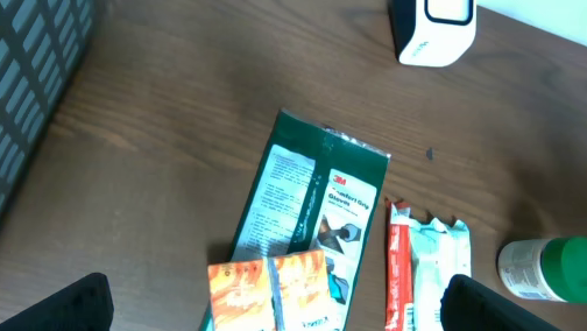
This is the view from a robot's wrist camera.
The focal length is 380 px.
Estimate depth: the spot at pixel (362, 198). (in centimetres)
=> 43.0 cm
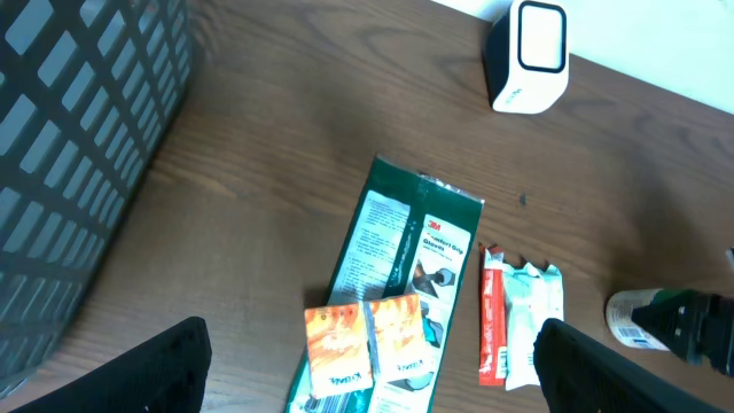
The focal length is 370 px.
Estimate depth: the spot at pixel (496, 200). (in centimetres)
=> 46.4 cm
